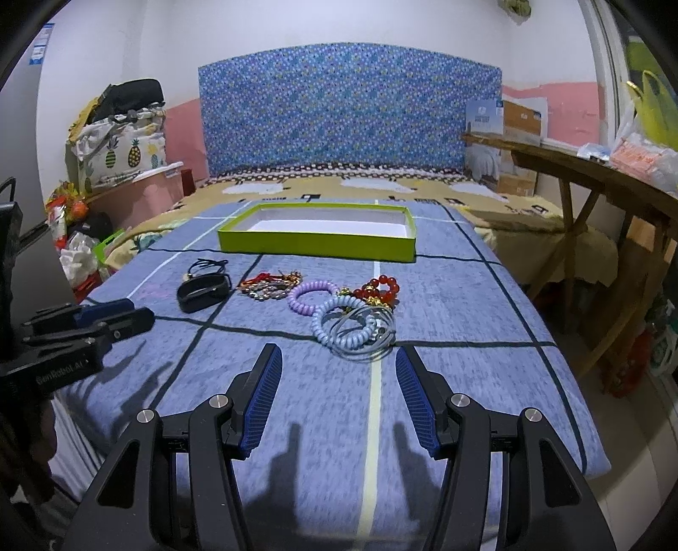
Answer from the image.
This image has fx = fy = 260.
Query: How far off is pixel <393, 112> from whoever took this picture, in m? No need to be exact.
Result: approx. 1.29m
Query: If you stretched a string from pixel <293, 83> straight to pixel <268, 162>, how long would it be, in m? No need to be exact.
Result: approx. 0.54m
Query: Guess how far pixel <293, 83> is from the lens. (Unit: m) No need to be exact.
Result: approx. 1.20m
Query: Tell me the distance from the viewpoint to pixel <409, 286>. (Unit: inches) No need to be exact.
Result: approx. 11in
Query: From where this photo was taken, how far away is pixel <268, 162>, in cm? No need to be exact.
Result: approx. 147cm
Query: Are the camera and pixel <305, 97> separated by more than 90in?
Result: nope
